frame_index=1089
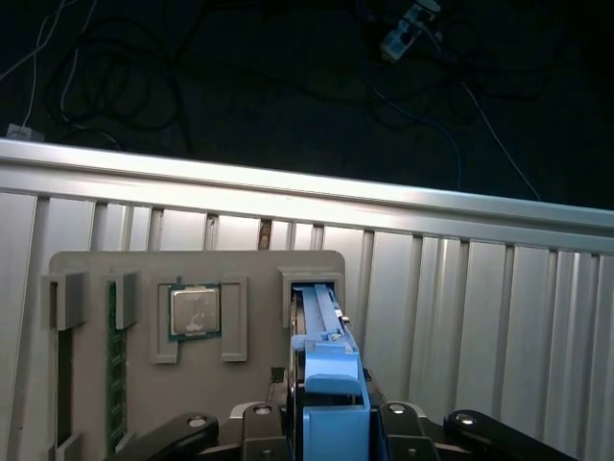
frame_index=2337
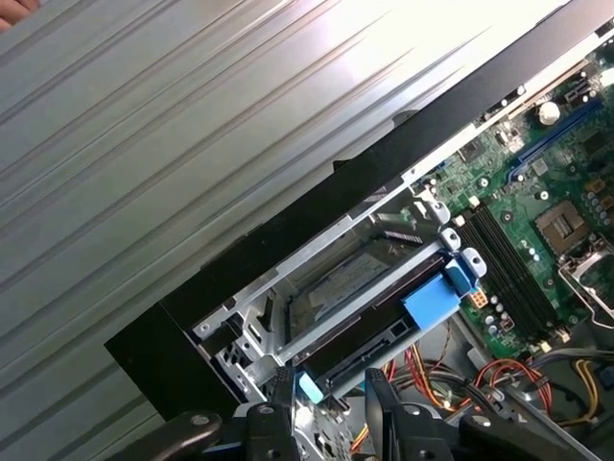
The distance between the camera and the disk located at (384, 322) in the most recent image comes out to 8.1 inches.
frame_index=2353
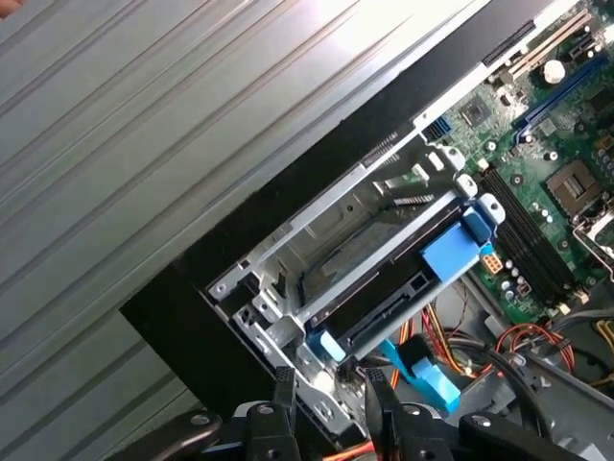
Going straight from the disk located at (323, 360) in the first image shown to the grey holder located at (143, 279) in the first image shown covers 7.2 inches.
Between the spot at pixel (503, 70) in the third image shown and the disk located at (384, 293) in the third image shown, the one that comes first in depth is the disk located at (384, 293) in the third image shown.
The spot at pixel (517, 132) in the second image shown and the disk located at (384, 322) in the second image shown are 9.7 inches apart.
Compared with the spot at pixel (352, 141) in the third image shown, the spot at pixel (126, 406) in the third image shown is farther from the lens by 7.1 inches.
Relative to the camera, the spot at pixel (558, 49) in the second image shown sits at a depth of 7.1 inches.
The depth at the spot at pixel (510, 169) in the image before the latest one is 13.6 inches.
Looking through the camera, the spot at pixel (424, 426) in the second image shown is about 4.0 inches away.
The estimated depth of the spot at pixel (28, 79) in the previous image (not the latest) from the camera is 13.0 inches.
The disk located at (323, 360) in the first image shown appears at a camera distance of 4.9 inches.
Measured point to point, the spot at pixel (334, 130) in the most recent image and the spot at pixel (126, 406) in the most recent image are 13.0 inches apart.
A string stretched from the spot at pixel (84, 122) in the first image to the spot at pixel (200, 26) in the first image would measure 17.0 inches.
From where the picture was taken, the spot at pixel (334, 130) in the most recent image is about 6.9 inches away.
